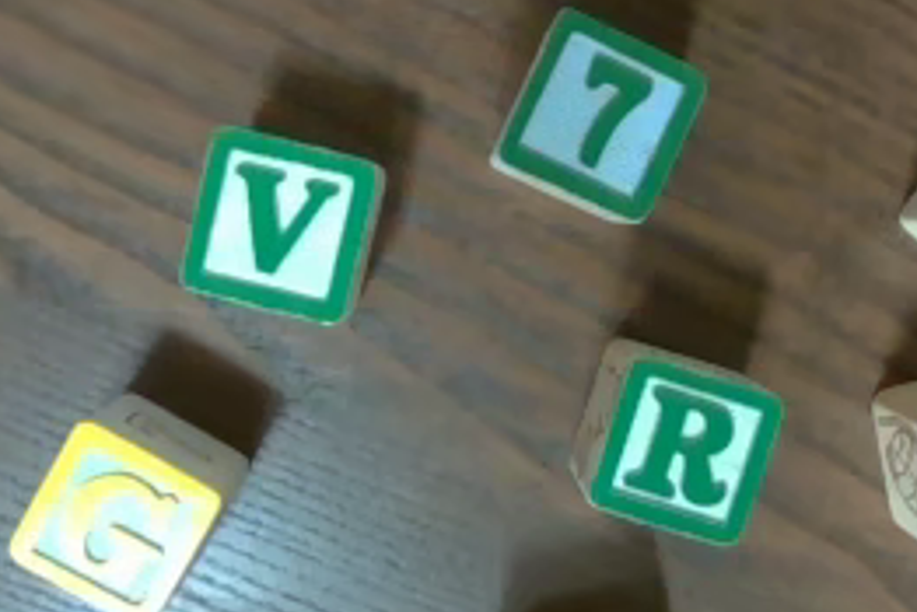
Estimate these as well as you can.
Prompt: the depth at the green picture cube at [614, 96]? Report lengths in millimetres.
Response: about 202 millimetres

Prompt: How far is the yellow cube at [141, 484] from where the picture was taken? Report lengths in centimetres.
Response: about 20.5 centimetres

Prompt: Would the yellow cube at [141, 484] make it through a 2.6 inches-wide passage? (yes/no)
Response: yes

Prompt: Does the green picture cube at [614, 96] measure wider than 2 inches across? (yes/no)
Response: no

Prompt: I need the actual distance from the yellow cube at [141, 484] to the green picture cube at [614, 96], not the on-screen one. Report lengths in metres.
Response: about 0.110 metres

